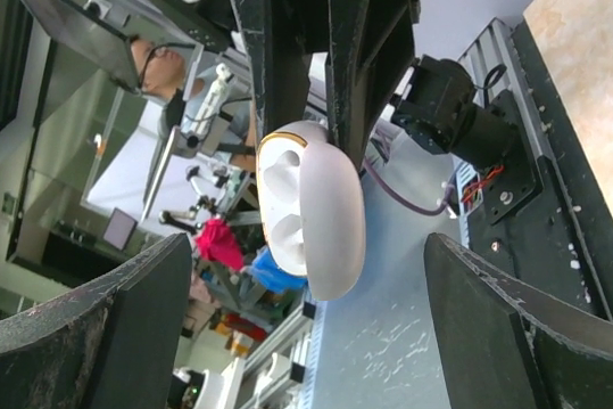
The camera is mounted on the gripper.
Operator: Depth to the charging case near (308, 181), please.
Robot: 0.143 metres from the camera.
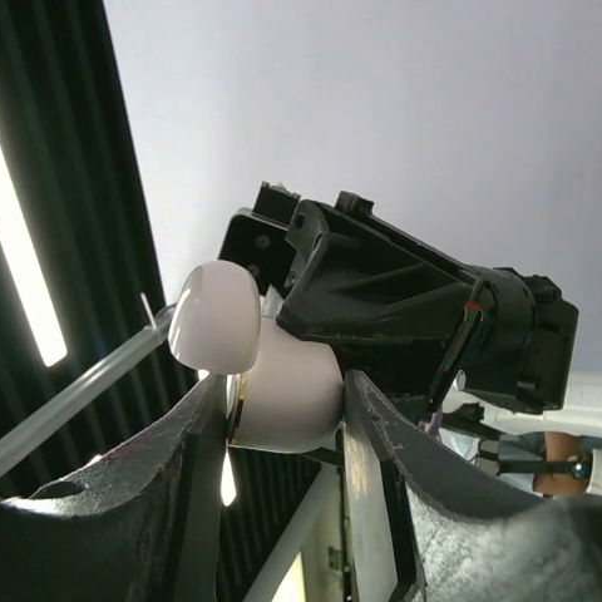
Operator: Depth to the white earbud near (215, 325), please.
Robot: 0.125 metres from the camera.
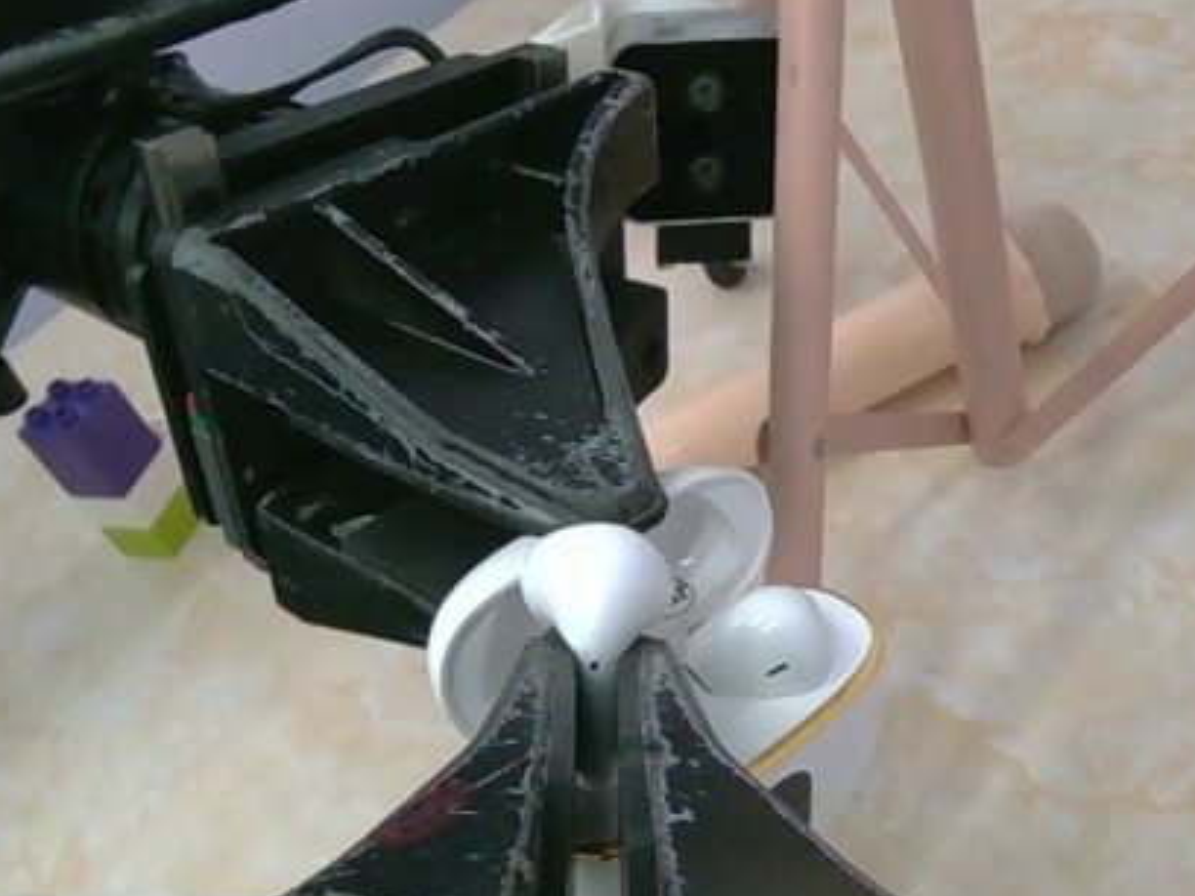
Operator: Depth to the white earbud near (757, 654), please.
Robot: 0.158 metres from the camera.
